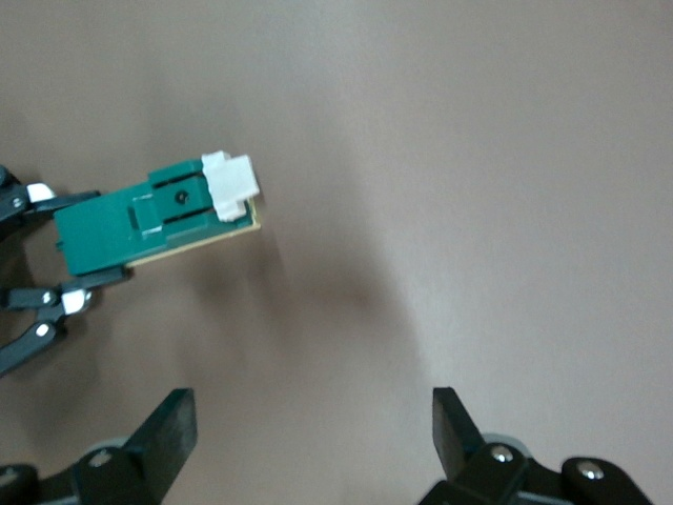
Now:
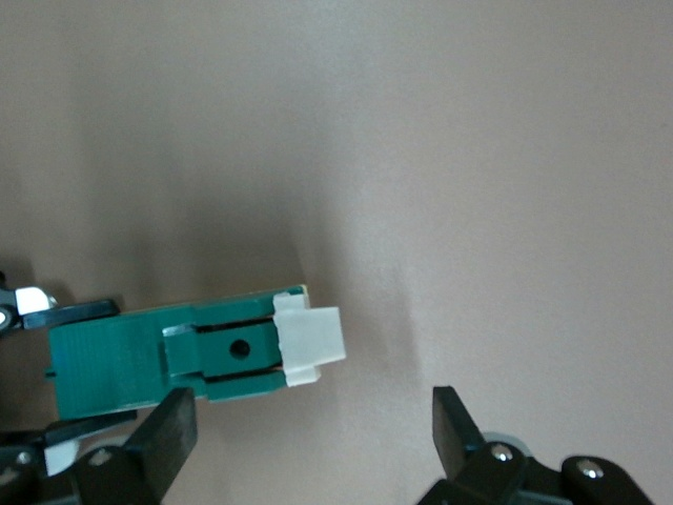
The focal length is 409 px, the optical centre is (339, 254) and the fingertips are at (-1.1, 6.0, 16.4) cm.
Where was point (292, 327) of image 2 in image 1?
[217, 175]
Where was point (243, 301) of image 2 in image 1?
[181, 162]
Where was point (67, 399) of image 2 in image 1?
[73, 260]
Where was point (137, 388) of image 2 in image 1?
[119, 246]
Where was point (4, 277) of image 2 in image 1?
[19, 180]
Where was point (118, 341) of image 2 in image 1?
[102, 213]
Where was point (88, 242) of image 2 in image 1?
[79, 155]
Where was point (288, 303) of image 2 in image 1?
[213, 160]
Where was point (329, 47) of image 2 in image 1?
out of view
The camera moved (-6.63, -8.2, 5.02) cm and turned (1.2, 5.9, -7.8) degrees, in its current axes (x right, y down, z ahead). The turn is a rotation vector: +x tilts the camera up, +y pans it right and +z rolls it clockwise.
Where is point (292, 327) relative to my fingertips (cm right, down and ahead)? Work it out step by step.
Match in image 1: (217, 175)
Lens distortion: small
Without the rotation = (217, 175) rotated by (-1.2, -5.9, 7.8) degrees = (182, 162)
Parallax in y = 162 − 327 = -165 px
Pixels from centre = 162 − 254 = -92 px
Depth = (focal length × move down − pixels from centre × move ahead) ÷ parallax = (409 × (-8.2) − (-92) × 5.02) ÷ (-165) = (-3353.8 − (-461.84)) ÷ (-165) = -2891.96 ÷ (-165) = 17.5 cm
Right of the camera = (x − centre x) × depth ÷ focal length = (292 − 339) × 17.5 ÷ 409 = -2.0 cm
Down from the camera = (y − centre y) × depth ÷ focal length = (327 − 254) × 17.5 ÷ 409 = 3.1 cm
Offset = (right, down, depth) − fingertips = (-2.0, 3.1, 17.5) − (-1.1, 6.0, 16.4) = (-0.9, -2.9, 1.1) cm
If I closed now, would that point be between the fingertips? no
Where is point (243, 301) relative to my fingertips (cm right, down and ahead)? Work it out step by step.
Match in image 1: (181, 162)
Lens distortion: small
Without the rotation = (181, 162) rotated by (-1.2, -5.9, 7.8) degrees = (146, 143)
Parallax in y = 143 − 301 = -158 px
Pixels from centre = 143 − 254 = -111 px
Depth = (focal length × move down − pixels from centre × move ahead) ÷ parallax = (409 × (-8.2) − (-111) × 5.02) ÷ (-158) = (-3353.8 − (-557.22)) ÷ (-158) = -2796.58 ÷ (-158) = 17.7 cm
Right of the camera = (x − centre x) × depth ÷ focal length = (243 − 339) × 17.7 ÷ 409 = -4.2 cm
Down from the camera = (y − centre y) × depth ÷ focal length = (301 − 254) × 17.7 ÷ 409 = 2.0 cm
Offset = (right, down, depth) − fingertips = (-4.2, 2.0, 17.7) − (-1.1, 6.0, 16.4) = (-3.1, -4.0, 1.3) cm
If I closed now, would that point be between the fingertips? no
